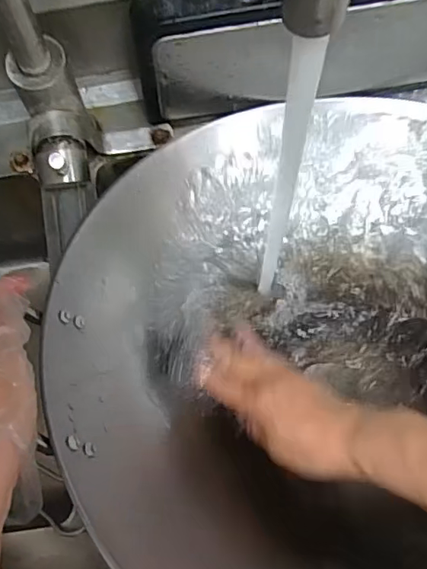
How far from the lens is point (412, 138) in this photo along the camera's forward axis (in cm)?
50.0

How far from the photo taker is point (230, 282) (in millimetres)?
492

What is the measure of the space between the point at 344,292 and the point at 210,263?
136 mm

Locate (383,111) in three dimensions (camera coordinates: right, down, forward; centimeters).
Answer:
(14.9, -15.1, 49.7)

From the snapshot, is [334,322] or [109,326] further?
[334,322]

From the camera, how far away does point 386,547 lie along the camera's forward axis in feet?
1.208

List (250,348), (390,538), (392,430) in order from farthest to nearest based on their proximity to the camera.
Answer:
(250,348) > (390,538) > (392,430)

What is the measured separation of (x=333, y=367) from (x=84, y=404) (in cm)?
24.9

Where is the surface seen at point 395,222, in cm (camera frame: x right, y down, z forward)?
(17.0, -5.6, 51.3)

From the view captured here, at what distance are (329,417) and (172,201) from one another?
0.227 meters

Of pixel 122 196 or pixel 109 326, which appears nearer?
pixel 109 326

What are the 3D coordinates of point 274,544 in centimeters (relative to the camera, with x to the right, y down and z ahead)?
(4.6, 19.4, 37.0)

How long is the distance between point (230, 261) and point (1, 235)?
299mm

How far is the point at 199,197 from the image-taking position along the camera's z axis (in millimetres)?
475

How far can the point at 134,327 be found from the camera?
15.92 inches

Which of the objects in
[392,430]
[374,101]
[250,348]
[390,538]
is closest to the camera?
[392,430]

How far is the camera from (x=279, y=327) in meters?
0.484

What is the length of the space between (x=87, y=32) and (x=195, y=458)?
37.7cm

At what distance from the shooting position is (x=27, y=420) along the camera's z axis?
242mm

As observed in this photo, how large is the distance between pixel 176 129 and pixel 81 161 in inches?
4.02

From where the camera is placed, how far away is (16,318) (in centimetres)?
27.2

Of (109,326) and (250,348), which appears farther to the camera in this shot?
(250,348)

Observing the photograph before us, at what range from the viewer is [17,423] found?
0.769 feet
